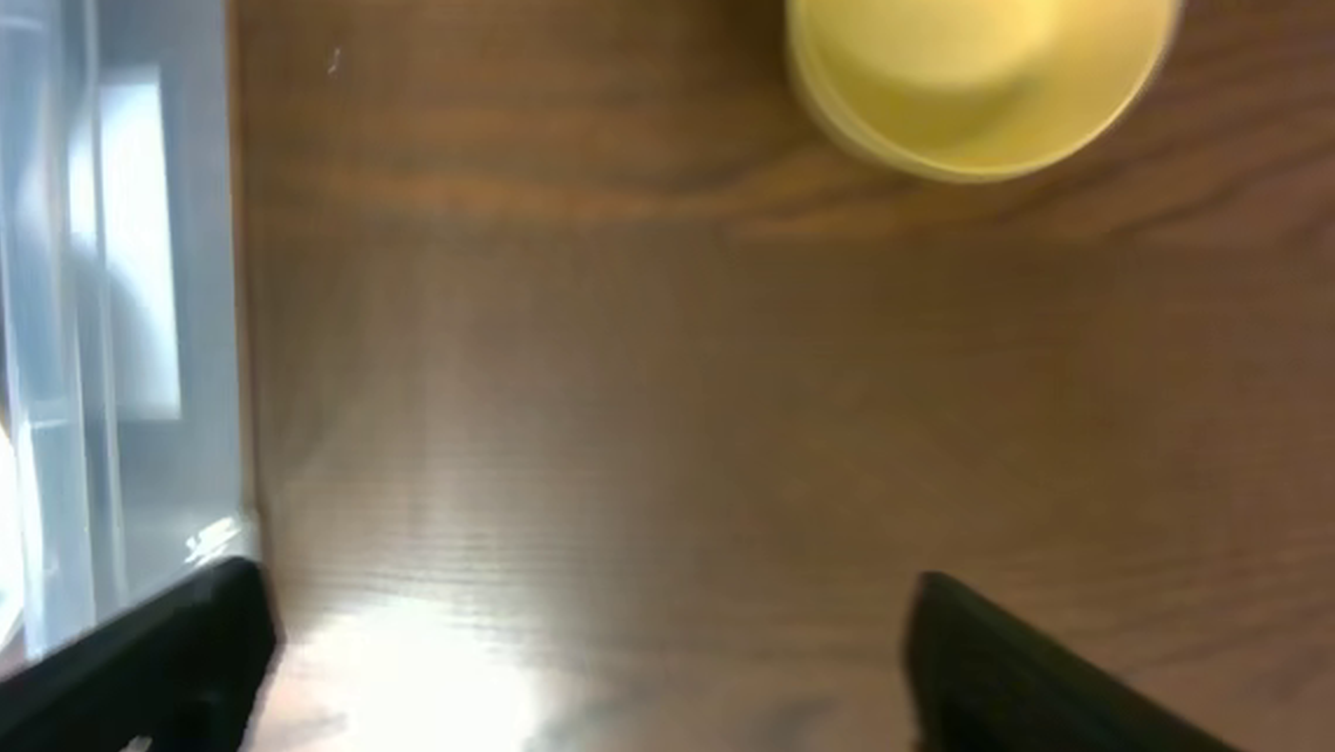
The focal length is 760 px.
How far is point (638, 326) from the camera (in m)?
0.28
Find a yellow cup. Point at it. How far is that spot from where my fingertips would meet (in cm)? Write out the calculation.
Where the fingertips would meet: at (577, 629), depth ≈ 9.5 cm
Yellow cup: at (977, 38), depth ≈ 27.6 cm
Ahead = object depth − fingertip depth = 27.6 − 9.5 = 18.1 cm
Right of the fingertips ≈ 14.6 cm
Down from the fingertips ≈ -14.9 cm
Distance = √(ahead² + right² + down²) = √(18.1² + 14.6² + (-14.9)²) = 27.6 cm
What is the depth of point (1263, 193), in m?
0.28
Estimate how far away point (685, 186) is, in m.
0.28
